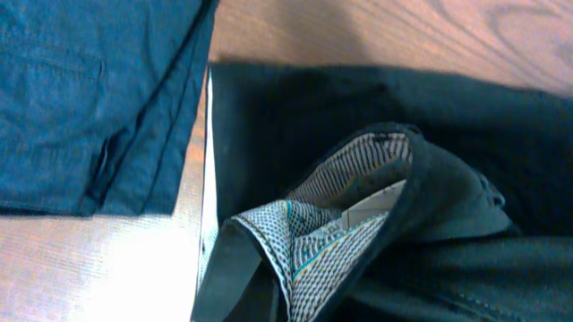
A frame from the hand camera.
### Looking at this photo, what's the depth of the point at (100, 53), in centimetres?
19 cm.

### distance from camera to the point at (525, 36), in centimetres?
33 cm.

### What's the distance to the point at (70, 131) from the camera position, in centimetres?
19 cm.

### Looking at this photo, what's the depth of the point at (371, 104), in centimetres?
27 cm.

